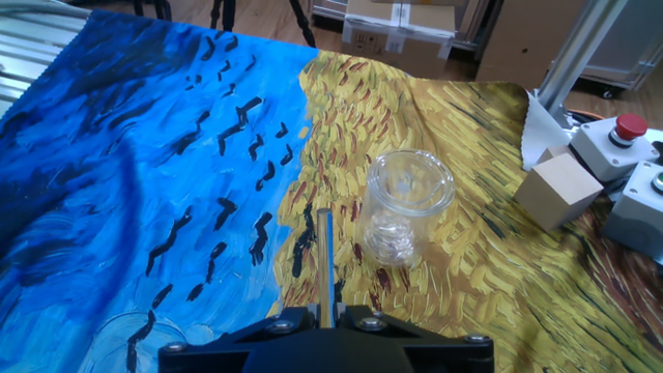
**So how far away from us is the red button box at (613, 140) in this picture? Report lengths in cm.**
56.4 cm

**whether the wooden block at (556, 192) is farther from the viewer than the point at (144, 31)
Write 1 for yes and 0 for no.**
0

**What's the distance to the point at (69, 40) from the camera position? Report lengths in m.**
0.687 m

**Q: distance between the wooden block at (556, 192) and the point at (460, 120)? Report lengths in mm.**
185 mm

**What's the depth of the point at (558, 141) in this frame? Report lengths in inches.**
24.8 in

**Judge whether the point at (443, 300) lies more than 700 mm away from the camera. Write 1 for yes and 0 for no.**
0

